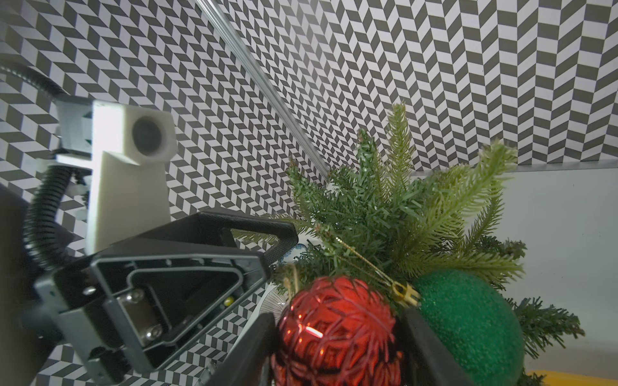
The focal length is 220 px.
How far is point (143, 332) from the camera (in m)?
0.114
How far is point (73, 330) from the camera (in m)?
0.107
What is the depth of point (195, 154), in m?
0.597
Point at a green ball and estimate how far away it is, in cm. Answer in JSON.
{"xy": [466, 312], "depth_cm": 10.8}
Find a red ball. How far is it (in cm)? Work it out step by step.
Pixel: (338, 320)
Edge pixels: (279, 331), (391, 331)
Span in the image = 391 − 279 = 112 px
Real span ≈ 3.8 cm
Distance = focal length × real span / span in the image = 220 × 3.8 / 112 = 7.5 cm
